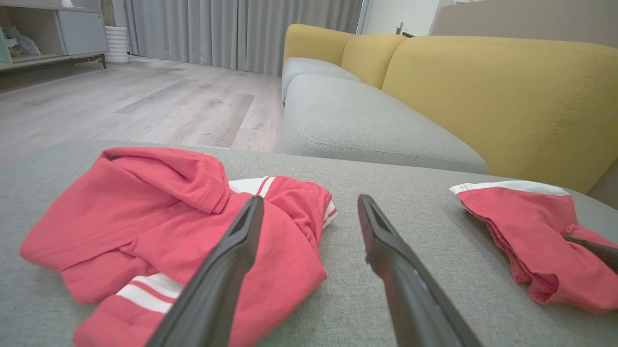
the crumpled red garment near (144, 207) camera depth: 18 centimeters
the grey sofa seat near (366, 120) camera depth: 67 centimeters
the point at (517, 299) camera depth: 19 centimeters
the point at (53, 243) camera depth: 14 centimeters
